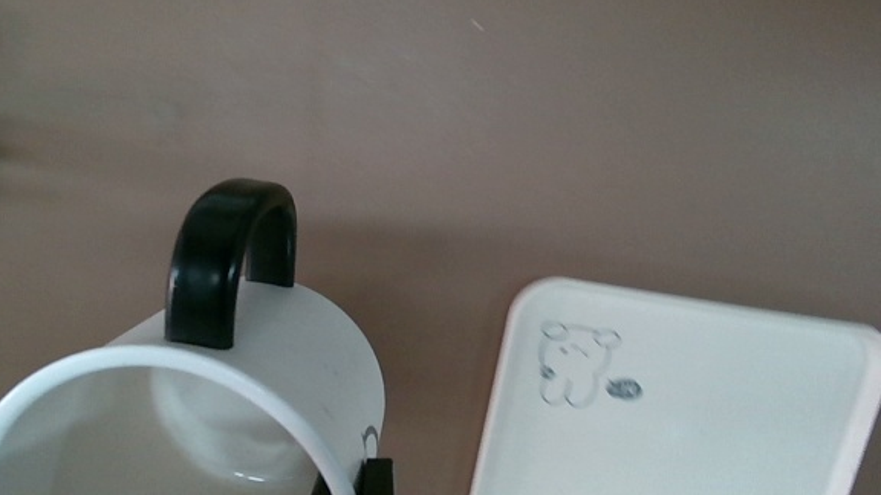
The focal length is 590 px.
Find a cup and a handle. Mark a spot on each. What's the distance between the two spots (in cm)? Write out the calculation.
Cup: pixel (193, 430), depth ≈ 20.9 cm
Handle: pixel (243, 216), depth ≈ 14.5 cm
Gap across the image ≈ 7.8 cm
Depth gap = 20.9 - 14.5 = 6.4 cm
Total distance = √(gap across the image² + depth gap²) = √(7.8² + 6.4²) = 10.1 cm
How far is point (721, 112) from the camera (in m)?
0.415
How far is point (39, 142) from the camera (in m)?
0.385
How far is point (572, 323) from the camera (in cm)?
43.4
